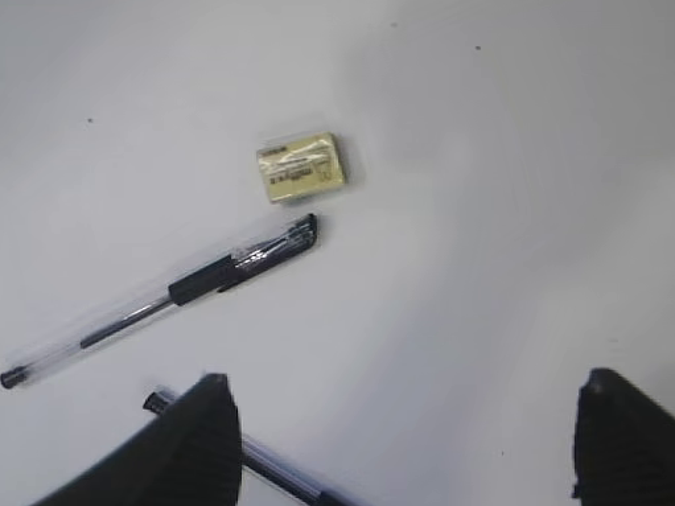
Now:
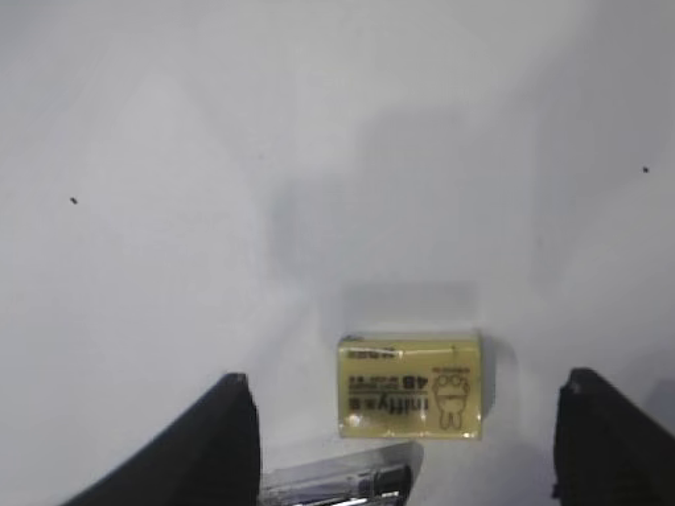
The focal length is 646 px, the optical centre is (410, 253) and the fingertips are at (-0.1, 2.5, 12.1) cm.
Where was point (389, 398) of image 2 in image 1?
[290, 172]
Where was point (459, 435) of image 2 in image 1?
[331, 182]
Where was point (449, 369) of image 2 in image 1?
[317, 148]
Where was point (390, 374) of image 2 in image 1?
[287, 160]
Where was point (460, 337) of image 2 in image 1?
[319, 133]
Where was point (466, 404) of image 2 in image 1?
[331, 165]
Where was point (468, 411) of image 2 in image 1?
[333, 169]
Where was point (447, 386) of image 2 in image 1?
[318, 158]
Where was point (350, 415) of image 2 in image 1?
[272, 188]
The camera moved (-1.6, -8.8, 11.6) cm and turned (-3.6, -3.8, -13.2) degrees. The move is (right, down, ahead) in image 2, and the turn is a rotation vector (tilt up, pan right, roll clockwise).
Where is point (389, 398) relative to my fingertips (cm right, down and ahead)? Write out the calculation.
Same point in image 1: (290, 172)
Lens distortion: small
Without the rotation = (290, 172) rotated by (3.6, 3.8, 13.2) degrees = (359, 111)
Parallax in y = 111 − 398 = -287 px
Pixels from centre = 111 − 253 = -142 px
Depth = (focal length × move down − pixels from centre × move ahead) ÷ parallax = (646 × (-8.8) − (-142) × 11.6) ÷ (-287) = (-5684.8 − (-1647.2)) ÷ (-287) = -4037.6 ÷ (-287) = 14.1 cm
Right of the camera = (x − centre x) × depth ÷ focal length = (389 − 410) × 14.1 ÷ 646 = -0.5 cm
Down from the camera = (y − centre y) × depth ÷ focal length = (398 − 253) × 14.1 ÷ 646 = 3.2 cm
Offset = (right, down, depth) − fingertips = (-0.5, 3.2, 14.1) − (-0.1, 2.5, 12.1) = (-0.4, 0.7, 2.0) cm
Between the fingers? maybe
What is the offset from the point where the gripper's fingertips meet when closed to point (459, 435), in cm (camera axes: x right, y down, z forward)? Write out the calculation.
Same point in image 1: (331, 182)
Lens distortion: small
Without the rotation = (331, 182) rotated by (3.6, 3.8, 13.2) degrees = (396, 130)
Parallax in y = 130 − 435 = -305 px
Pixels from centre = 130 − 253 = -123 px
Depth = (focal length × move down − pixels from centre × move ahead) ÷ parallax = (646 × (-8.8) − (-123) × 11.6) ÷ (-305) = (-5684.8 − (-1426.8)) ÷ (-305) = -4258 ÷ (-305) = 14.0 cm
Right of the camera = (x − centre x) × depth ÷ focal length = (459 − 410) × 14.0 ÷ 646 = 1.1 cm
Down from the camera = (y − centre y) × depth ÷ focal length = (435 − 253) × 14.0 ÷ 646 = 3.9 cm
Offset = (right, down, depth) − fingertips = (1.1, 3.9, 14.0) − (-0.1, 2.5, 12.1) = (1.2, 1.4, 1.9) cm
Between the fingers? no
